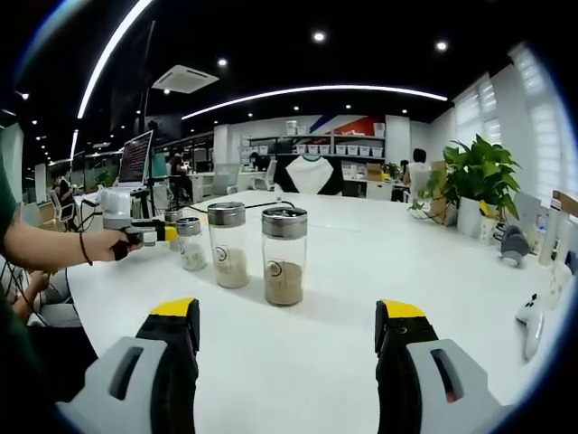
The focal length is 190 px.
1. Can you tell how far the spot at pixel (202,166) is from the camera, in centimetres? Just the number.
548
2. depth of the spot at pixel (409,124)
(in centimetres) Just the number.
386
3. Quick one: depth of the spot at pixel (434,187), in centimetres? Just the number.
52
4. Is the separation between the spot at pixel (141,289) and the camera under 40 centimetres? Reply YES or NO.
YES
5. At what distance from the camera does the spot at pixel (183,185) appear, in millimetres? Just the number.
3988
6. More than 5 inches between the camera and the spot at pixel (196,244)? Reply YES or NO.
YES
